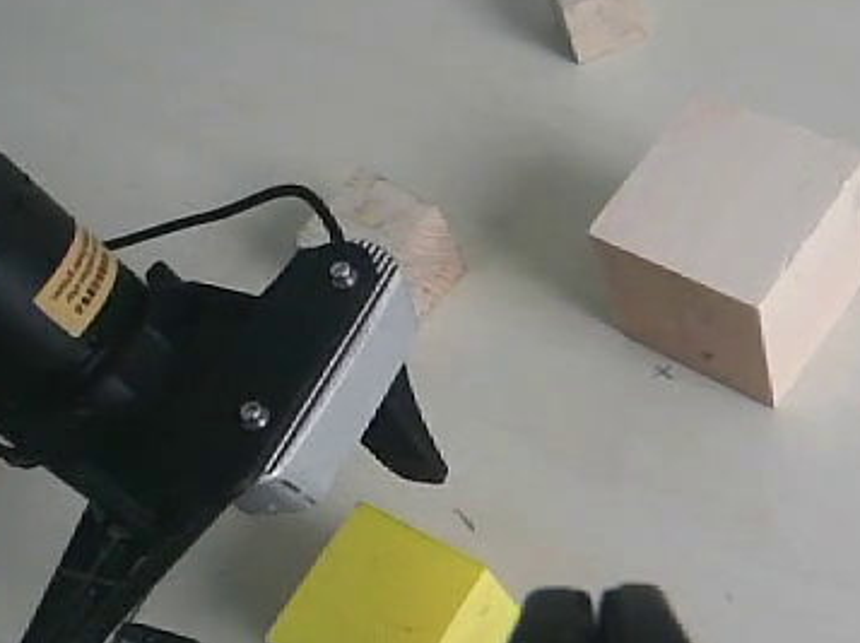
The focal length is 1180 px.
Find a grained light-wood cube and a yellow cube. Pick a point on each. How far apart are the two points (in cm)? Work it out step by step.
Grained light-wood cube: at (738, 234), depth ~ 44.7 cm
Yellow cube: at (396, 620), depth ~ 41.6 cm
Difference in the image plane ~ 18.5 cm
Depth difference = 44.7 - 41.6 = 3.1 cm
Straight-line distance = sqrt(difference in the image plane**2 + depth difference**2) = sqrt(18.5**2 + 3.1**2) = 18.8 cm
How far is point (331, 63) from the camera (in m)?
0.67
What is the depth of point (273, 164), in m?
0.63
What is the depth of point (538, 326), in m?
0.54
